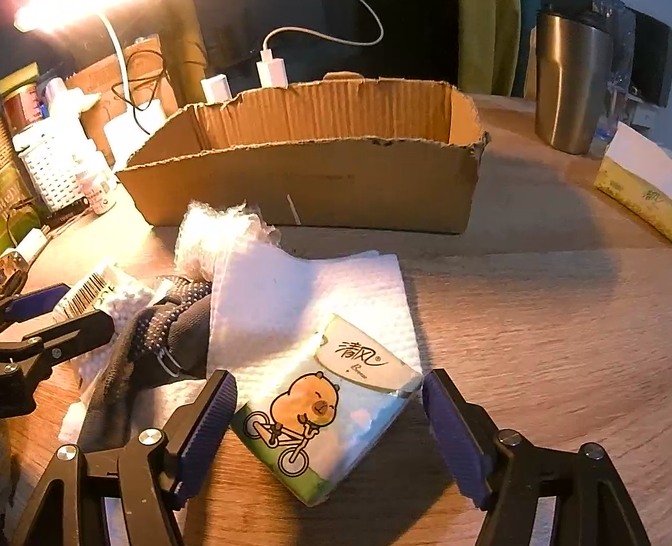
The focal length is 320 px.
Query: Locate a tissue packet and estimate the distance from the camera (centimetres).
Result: (x=328, y=405), 10.4 cm
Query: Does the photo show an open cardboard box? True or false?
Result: True.
